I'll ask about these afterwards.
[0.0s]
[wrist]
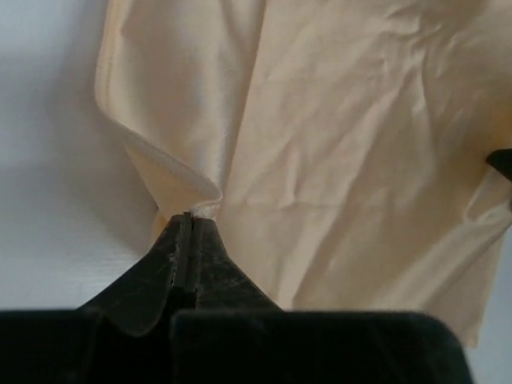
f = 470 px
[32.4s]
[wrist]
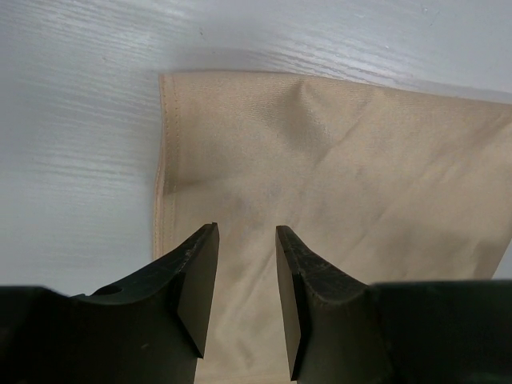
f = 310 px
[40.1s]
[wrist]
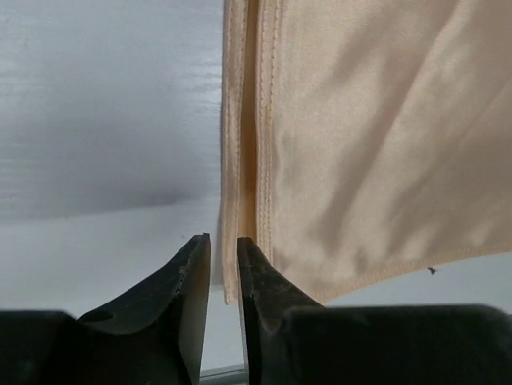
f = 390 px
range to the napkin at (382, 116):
17.1 cm.
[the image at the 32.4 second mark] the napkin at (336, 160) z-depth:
19.5 cm.
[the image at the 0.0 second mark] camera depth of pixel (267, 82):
27.9 cm.
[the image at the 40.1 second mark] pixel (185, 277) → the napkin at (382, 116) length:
11.3 cm.
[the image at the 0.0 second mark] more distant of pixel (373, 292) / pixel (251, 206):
Pixel (373, 292).
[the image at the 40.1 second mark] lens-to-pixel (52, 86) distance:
12.2 cm.
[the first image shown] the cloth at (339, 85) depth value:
30.7 cm.
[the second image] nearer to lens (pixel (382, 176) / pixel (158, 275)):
Pixel (158, 275).
